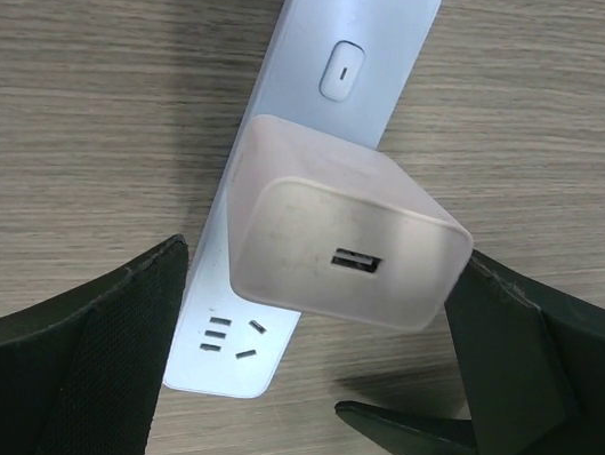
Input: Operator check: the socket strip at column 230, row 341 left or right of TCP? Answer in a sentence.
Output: Aligning the TCP with the socket strip at column 230, row 341 requires a shift to the left.
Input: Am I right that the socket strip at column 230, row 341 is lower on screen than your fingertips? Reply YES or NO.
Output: YES.
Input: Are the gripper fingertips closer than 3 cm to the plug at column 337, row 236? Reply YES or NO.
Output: NO
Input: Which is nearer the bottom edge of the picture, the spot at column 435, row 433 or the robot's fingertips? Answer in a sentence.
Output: The spot at column 435, row 433 is closer to the bottom edge than the robot's fingertips.
